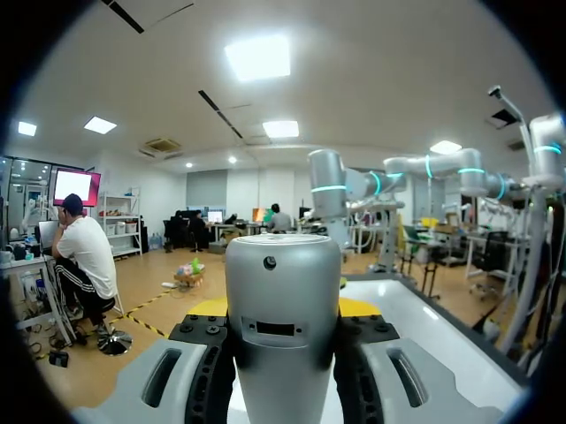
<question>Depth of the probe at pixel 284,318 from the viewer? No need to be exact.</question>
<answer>Approx. 7 centimeters.</answer>
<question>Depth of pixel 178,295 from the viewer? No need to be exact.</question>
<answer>Approx. 197 centimeters.</answer>
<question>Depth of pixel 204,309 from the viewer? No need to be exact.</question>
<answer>Approx. 8 centimeters.</answer>
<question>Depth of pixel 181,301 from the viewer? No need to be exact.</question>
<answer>Approx. 183 centimeters.</answer>
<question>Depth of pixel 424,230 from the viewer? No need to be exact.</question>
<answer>Approx. 387 centimeters.</answer>
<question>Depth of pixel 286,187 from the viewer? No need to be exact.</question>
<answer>Approx. 513 centimeters.</answer>
